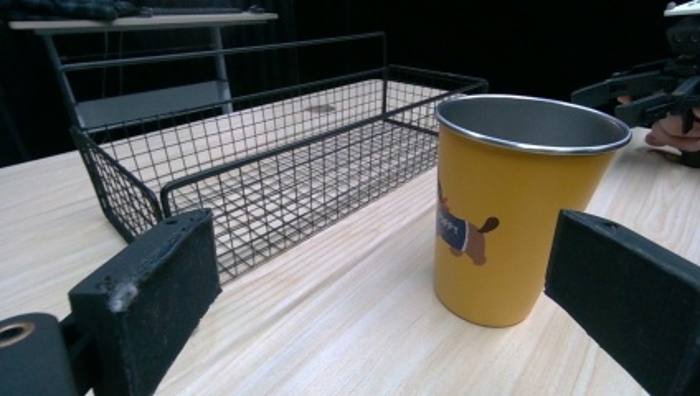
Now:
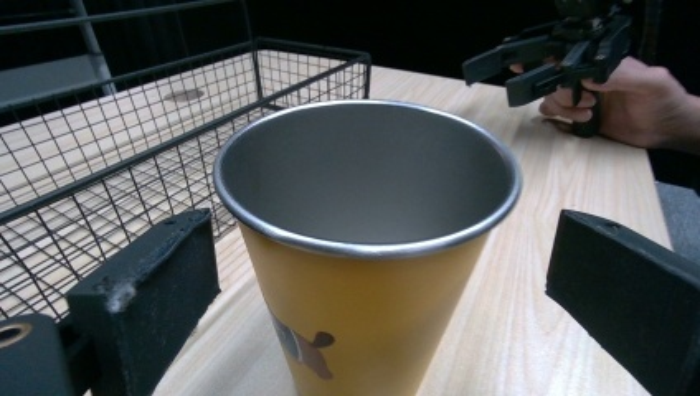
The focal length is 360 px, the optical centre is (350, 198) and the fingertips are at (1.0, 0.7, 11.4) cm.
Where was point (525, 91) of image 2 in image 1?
[634, 116]
